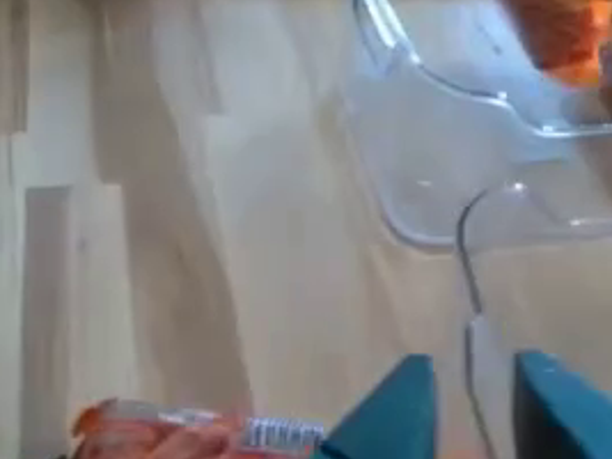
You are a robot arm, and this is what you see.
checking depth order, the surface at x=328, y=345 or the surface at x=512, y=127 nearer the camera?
the surface at x=328, y=345
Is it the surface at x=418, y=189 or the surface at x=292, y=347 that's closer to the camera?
the surface at x=292, y=347
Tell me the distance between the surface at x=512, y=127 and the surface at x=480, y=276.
about 12.6 centimeters
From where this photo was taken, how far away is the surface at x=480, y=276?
about 37.0 centimeters
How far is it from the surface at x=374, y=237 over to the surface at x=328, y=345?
about 7.1 centimeters
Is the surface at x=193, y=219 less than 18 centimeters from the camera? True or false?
false
